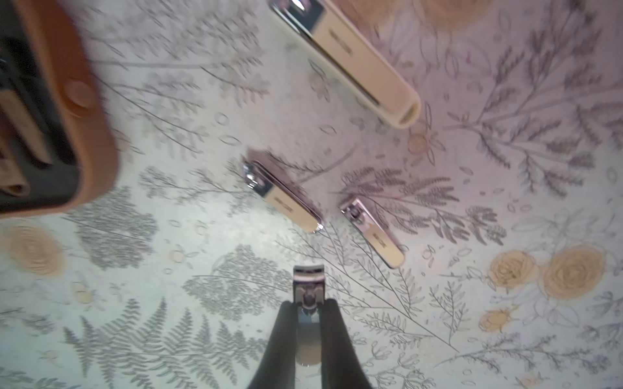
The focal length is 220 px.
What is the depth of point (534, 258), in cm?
14.3
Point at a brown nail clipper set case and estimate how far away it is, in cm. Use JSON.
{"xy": [59, 161], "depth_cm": 11.8}
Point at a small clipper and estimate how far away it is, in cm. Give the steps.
Location: (264, 184)
Edges: (243, 165), (317, 230)
Apparent size = √((317 - 243)² + (230 - 165)²) = 98 px
True size ≈ 5.8 cm
Distance from the camera = focal length × true size / apparent size = 220 × 5.8 / 98 = 13.0 cm
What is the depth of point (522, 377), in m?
0.171
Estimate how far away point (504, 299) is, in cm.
15.2
